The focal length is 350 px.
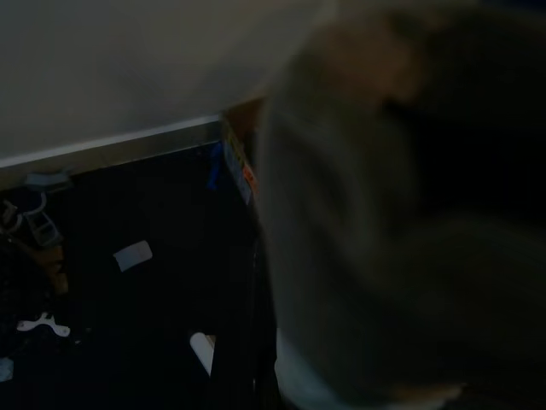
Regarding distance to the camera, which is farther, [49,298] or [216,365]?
[49,298]

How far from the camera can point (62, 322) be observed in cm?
61.8

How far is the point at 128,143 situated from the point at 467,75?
2.454 ft

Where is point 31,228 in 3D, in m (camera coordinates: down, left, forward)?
(0.052, 0.467, 0.660)

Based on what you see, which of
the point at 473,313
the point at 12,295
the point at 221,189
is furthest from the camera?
the point at 221,189

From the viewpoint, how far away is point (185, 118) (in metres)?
0.73

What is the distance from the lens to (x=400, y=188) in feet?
0.22

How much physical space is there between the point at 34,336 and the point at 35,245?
0.16m

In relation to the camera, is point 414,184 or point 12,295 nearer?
point 414,184

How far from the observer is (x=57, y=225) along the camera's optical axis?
685mm

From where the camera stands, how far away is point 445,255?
6.1 cm

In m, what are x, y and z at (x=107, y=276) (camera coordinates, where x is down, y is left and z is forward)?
(0.144, 0.329, 0.672)

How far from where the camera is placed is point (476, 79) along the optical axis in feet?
0.24

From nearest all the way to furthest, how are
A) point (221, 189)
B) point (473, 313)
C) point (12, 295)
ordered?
point (473, 313)
point (12, 295)
point (221, 189)

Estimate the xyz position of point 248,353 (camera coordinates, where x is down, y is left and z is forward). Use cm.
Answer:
(2.8, 0.5, 6.4)

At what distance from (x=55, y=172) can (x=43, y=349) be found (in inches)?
13.03

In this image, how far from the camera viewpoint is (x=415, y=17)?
78 mm

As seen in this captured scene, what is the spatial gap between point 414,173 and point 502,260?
2.1 cm

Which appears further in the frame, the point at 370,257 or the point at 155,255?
the point at 155,255

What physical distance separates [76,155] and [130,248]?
0.698 feet

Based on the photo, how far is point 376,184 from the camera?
0.226ft

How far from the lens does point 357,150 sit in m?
0.07

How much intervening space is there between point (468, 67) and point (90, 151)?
0.75 meters
